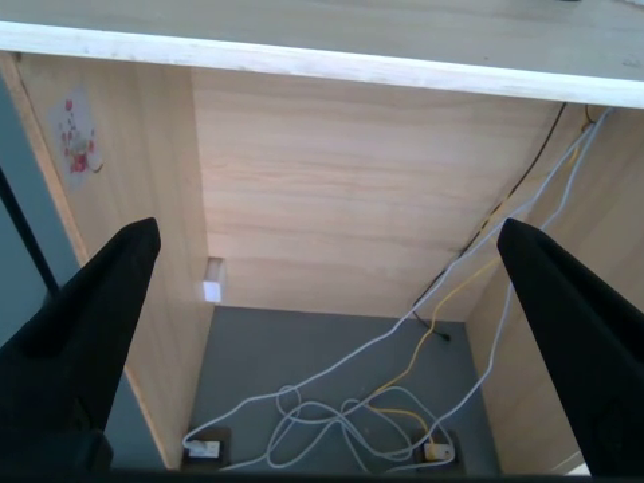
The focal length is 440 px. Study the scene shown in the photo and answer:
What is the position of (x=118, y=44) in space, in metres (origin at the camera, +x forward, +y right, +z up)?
(0.238, -0.107, 0.104)

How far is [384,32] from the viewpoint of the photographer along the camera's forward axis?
0.266 meters

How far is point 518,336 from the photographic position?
106.5 cm

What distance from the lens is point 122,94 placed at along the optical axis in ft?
1.695

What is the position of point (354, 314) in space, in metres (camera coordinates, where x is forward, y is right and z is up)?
(1.324, 0.097, -0.217)

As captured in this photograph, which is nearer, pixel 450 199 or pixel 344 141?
pixel 344 141

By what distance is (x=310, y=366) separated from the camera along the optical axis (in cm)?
120.1

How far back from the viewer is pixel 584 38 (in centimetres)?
31.0

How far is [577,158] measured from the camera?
90.6 cm

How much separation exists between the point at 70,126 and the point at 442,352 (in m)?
1.116

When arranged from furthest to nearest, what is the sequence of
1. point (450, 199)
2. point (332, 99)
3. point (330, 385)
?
point (330, 385), point (450, 199), point (332, 99)

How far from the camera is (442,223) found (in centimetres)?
107.2

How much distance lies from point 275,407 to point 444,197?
0.649 m

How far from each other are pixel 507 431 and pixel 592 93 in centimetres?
102.0

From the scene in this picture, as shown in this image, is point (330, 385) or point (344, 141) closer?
point (344, 141)

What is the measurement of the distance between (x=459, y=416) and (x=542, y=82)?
1.085 meters

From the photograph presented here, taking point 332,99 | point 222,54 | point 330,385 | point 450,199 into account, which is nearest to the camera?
point 222,54

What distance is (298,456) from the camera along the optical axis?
1.058 meters

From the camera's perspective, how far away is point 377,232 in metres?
1.091

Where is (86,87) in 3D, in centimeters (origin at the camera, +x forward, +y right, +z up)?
(42.9, -22.5, 14.7)

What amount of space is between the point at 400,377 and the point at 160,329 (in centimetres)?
69.9

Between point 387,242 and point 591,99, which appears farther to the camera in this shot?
point 387,242

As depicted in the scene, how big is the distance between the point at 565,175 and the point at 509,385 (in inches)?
19.72
